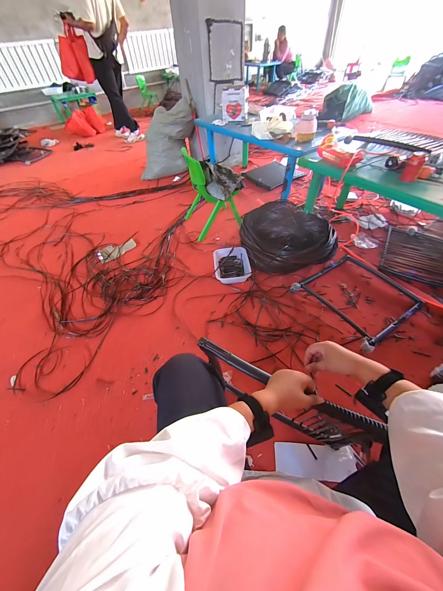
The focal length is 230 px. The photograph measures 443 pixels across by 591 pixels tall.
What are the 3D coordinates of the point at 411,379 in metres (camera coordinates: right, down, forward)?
(0.784, 0.347, 0.947)

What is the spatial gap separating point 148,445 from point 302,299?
1092 mm

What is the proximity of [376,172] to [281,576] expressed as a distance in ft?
4.875

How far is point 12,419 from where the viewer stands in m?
0.951

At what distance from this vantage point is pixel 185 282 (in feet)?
4.512

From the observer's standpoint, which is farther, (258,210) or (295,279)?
(258,210)

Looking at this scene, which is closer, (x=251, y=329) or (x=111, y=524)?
(x=111, y=524)

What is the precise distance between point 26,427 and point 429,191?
1.978 meters

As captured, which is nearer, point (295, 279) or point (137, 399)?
point (137, 399)

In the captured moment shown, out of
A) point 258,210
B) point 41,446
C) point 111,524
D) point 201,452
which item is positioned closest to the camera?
point 111,524

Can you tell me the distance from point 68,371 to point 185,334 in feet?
1.833

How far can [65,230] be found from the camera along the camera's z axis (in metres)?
1.770

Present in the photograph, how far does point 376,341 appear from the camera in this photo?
1.055 m

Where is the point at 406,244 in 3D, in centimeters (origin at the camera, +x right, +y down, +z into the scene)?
(124.3, -34.4, 153.9)

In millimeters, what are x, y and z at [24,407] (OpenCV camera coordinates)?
(-834, 474, 971)

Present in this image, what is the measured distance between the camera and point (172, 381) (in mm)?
555

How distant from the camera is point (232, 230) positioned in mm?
1751

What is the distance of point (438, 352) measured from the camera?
999mm

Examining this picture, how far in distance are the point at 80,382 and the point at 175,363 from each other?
72.7 centimetres

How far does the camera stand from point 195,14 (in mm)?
1608

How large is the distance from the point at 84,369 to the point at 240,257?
3.417 feet

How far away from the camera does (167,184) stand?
7.356 ft

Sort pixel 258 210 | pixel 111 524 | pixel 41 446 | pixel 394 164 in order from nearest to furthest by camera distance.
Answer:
pixel 111 524, pixel 41 446, pixel 394 164, pixel 258 210
